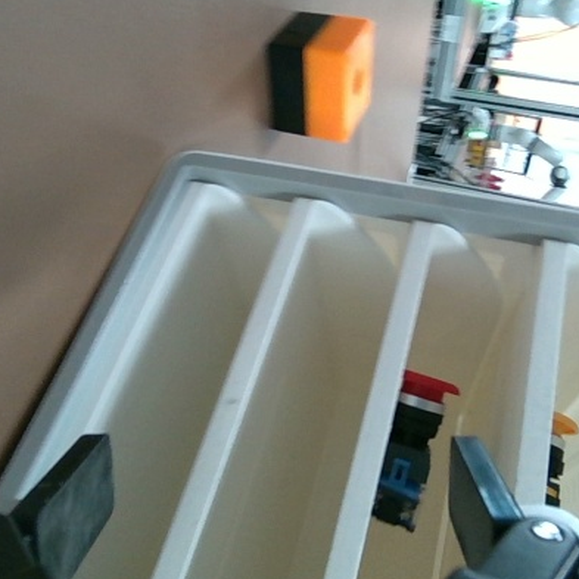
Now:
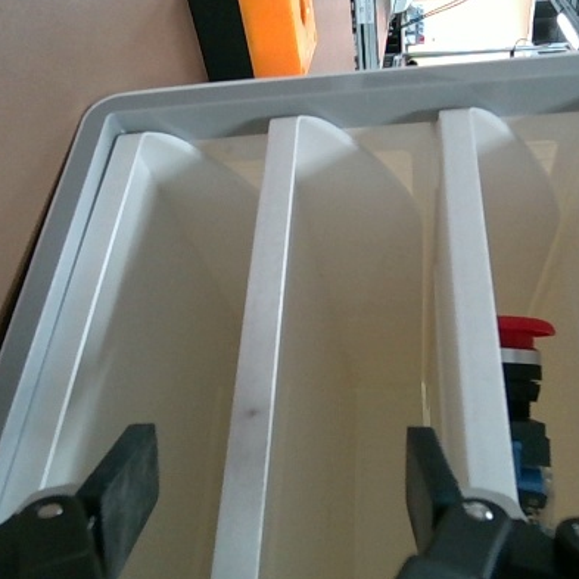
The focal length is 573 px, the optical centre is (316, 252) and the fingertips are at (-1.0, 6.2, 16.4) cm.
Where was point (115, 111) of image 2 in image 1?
[191, 164]
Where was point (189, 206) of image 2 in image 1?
[229, 236]
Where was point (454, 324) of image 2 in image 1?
[373, 376]
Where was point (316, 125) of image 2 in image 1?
[328, 208]
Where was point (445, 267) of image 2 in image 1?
[382, 335]
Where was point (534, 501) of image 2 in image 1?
[408, 504]
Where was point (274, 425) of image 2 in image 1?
[245, 415]
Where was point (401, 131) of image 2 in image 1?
[390, 223]
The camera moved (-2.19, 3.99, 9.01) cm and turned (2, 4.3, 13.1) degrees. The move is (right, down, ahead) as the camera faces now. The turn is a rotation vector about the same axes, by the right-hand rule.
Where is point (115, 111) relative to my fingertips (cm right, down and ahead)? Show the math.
Same point in image 1: (191, 164)
Lens distortion: small
Without the rotation = (191, 164) rotated by (-2, -4.3, -13.1) degrees = (131, 219)
Disparity in y = 219 - 111 = 108 px
Pixels from centre = 219 - 252 = -33 px
Depth = (focal length × move down - pixels from centre × move ahead) / disparity = (573 × 3.99 - (-33) × 9.01) / 108 = (2286.27 - (-297.33)) / 108 = 2583.6 / 108 = 23.9 cm
Right of the camera = (x - centre x) × depth / focal length = (115 - 316) × 23.9 / 573 = -8.4 cm
Down from the camera = (y - centre y) × depth / focal length = (111 - 252) × 23.9 / 573 = -5.9 cm
From the fingertips = (right, down, depth) - fingertips = (-8.4, -5.9, 23.9) - (-1.0, 6.2, 16.4) = (-7.4, -12.1, 7.5) cm
If I closed now, would that point be between the fingertips? no
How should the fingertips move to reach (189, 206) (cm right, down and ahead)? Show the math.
Same point in image 1: (229, 236)
Lens distortion: small
Without the rotation = (229, 236) rotated by (-2, -4.3, -13.1) degrees = (186, 281)
Disparity in y = 281 - 206 = 75 px
Pixels from centre = 281 - 252 = 29 px
Depth = (focal length × move down - pixels from centre × move ahead) / disparity = (573 × 3.99 - 29 × 9.01) / 75 = (2286.27 - 261.29) / 75 = 2024.98 / 75 = 27.0 cm
Right of the camera = (x - centre x) × depth / focal length = (189 - 316) × 27.0 / 573 = -6.0 cm
Down from the camera = (y - centre y) × depth / focal length = (206 - 252) × 27.0 / 573 = -2.2 cm
From the fingertips = (right, down, depth) - fingertips = (-6.0, -2.2, 27.0) - (-1.0, 6.2, 16.4) = (-5.0, -8.4, 10.6) cm
If I closed now, would that point be between the fingertips? no
